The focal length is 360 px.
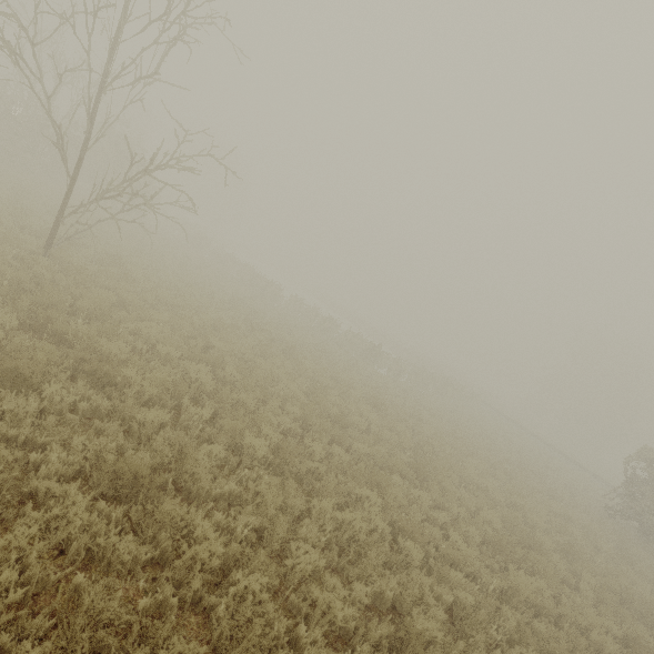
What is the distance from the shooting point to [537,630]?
703cm

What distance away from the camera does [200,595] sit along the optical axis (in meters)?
4.12

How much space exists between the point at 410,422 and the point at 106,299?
41.2ft

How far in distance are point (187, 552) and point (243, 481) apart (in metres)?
2.12

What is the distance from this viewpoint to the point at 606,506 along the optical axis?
19486 millimetres

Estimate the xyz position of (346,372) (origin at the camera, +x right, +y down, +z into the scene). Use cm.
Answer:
(102, 239, 1844)

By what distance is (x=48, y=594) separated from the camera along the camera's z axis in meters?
3.44

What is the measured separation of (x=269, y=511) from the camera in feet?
18.1

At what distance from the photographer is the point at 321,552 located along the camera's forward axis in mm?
5591

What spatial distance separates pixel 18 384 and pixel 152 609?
396 cm

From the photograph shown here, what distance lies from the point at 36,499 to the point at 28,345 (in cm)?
323

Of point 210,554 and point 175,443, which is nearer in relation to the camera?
point 210,554

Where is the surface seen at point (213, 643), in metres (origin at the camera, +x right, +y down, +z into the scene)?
(-1.24, 3.45, 3.77)

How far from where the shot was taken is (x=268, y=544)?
17.7 ft

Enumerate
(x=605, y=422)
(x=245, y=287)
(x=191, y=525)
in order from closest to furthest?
(x=191, y=525), (x=245, y=287), (x=605, y=422)

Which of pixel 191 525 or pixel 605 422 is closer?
pixel 191 525

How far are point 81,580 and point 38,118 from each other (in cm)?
2663

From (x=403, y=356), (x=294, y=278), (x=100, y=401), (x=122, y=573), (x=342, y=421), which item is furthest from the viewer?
(x=294, y=278)

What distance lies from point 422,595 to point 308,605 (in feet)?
8.02

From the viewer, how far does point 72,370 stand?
679 cm

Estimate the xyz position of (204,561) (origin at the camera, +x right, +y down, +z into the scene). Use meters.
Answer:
(-1.48, 2.84, 4.19)

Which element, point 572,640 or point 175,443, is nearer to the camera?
point 175,443
